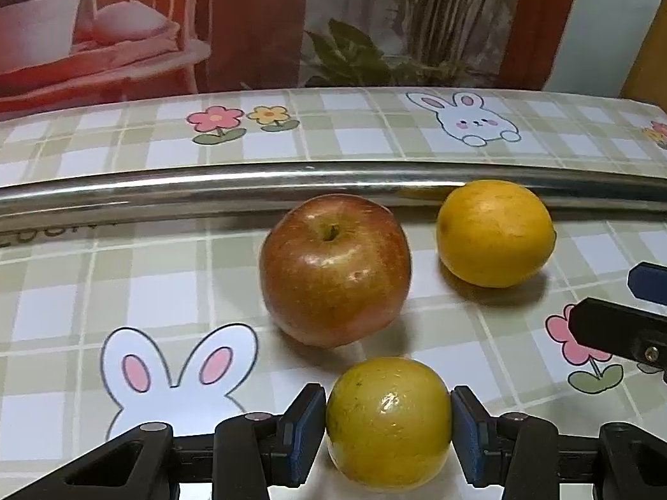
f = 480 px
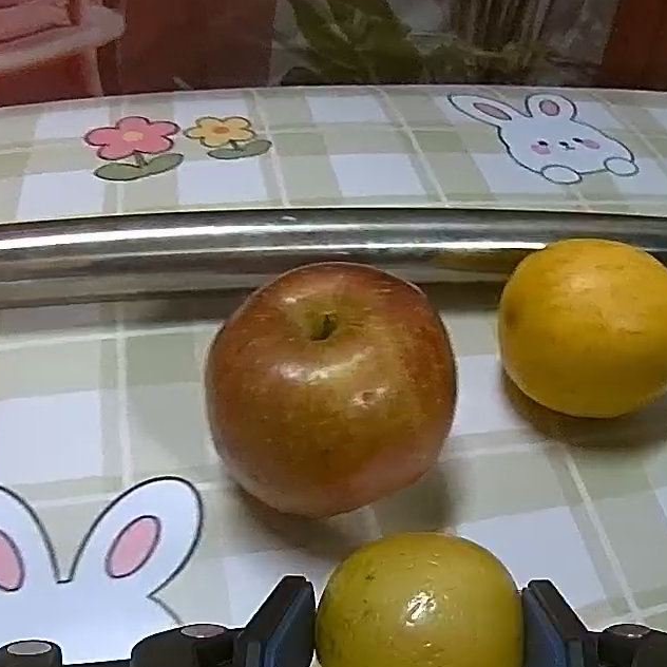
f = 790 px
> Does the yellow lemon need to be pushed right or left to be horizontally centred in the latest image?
left
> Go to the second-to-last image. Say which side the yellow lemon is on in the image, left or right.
right
